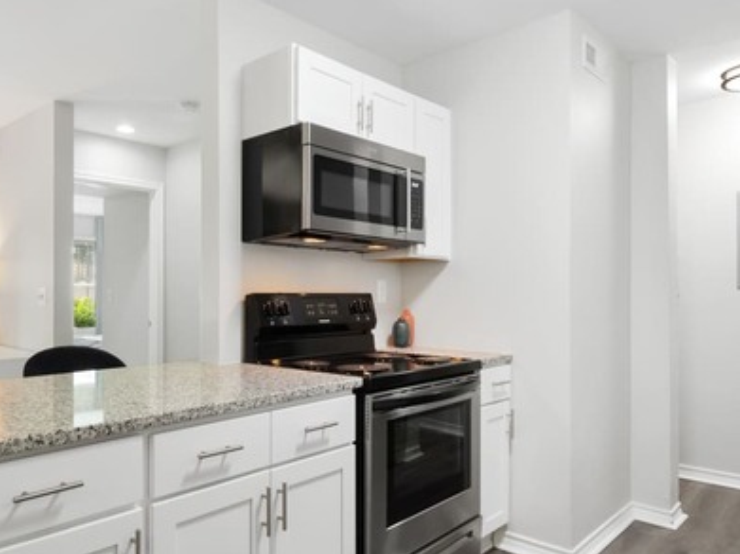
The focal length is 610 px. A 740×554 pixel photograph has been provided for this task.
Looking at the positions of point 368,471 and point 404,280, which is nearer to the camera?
point 368,471

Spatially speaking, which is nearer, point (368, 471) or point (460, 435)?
point (368, 471)

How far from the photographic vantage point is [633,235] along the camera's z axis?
3.49 metres

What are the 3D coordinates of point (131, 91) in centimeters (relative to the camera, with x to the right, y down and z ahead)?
(-152, -118, 382)

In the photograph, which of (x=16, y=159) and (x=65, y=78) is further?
(x=16, y=159)

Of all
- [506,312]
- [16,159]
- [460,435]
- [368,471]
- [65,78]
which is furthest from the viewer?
[16,159]

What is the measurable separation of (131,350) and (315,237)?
3.46m

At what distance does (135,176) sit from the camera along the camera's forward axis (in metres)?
5.01

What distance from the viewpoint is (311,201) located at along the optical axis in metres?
2.31

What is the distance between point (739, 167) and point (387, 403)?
10.2 ft

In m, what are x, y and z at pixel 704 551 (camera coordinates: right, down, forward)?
(1.56, 1.29, 2.95)

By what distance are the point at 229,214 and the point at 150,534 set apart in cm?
138

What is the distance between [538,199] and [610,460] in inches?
54.9

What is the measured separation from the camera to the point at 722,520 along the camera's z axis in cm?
336

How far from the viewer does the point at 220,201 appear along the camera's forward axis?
244cm

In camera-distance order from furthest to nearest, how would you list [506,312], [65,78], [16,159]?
[16,159] → [65,78] → [506,312]

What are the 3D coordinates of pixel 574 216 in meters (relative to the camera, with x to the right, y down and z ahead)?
(0.91, -0.27, 2.84)

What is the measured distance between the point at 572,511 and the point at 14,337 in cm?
398

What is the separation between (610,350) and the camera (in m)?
3.23

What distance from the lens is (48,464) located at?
1215 millimetres

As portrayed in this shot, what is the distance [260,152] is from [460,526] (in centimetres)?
172

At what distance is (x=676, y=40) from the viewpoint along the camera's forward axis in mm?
3201

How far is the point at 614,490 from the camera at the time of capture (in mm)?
3202
